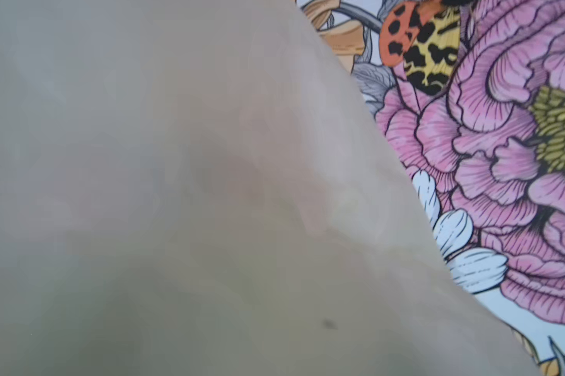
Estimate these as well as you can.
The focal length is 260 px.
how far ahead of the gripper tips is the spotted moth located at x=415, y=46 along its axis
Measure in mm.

236 mm

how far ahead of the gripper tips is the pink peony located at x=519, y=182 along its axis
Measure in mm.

154 mm

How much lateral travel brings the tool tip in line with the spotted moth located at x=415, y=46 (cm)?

16.3 cm right

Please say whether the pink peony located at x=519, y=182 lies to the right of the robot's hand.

yep

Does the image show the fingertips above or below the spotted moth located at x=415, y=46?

below

